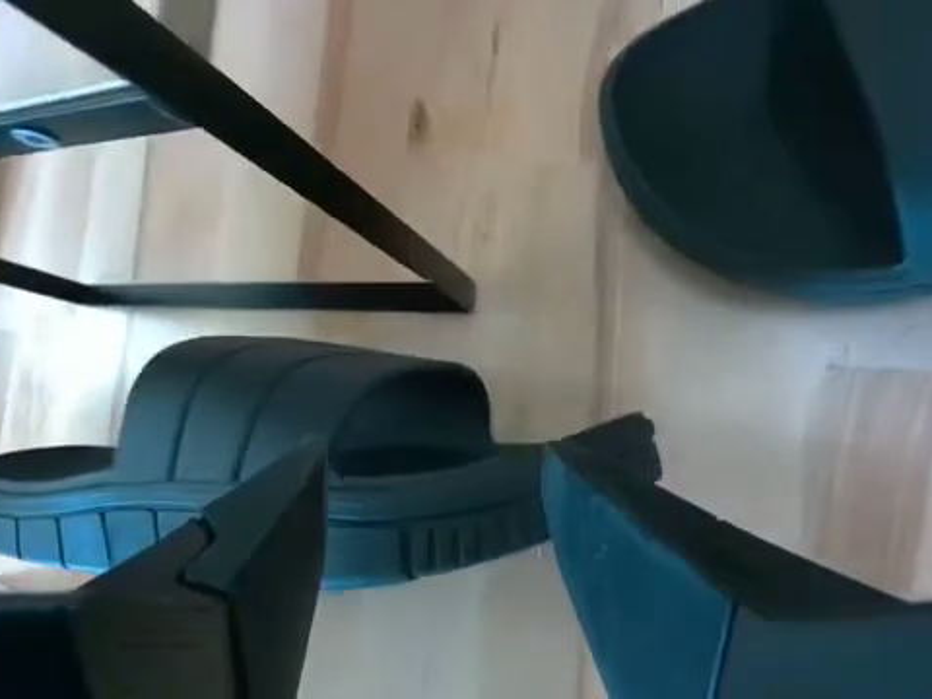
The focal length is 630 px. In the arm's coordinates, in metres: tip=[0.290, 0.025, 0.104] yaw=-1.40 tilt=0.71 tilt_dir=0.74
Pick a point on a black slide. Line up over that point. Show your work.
Black slide: pixel (433, 488)
Spot straight below the gripper: (463, 468)
Gap right in the picture ≈ -0.005 m
Gap up in the picture ≈ -0.003 m
Picture right, in the arm's axes = (cos(yaw), sin(yaw)) = (cos(-1.40), sin(-1.40)) = (0.170, -0.985)
Picture up, in the arm's axes = (-sin(yaw), cos(yaw)) = (0.985, 0.170)
Move = gap right * picture right + gap up * picture up = -0.005 * (0.170, -0.985) + (-0.003) * (0.985, 0.170) = (-0.004, 0.004) m
New position = tip + move = (0.290, 0.025) + (-0.004, 0.004) = (0.286, 0.029) m
Length of the move = sqrt((-0.004)^2 + 0.004^2) = 0.006 m
Lined up before moving (within 0.02 m)? 0.006 < 0.02, so yes
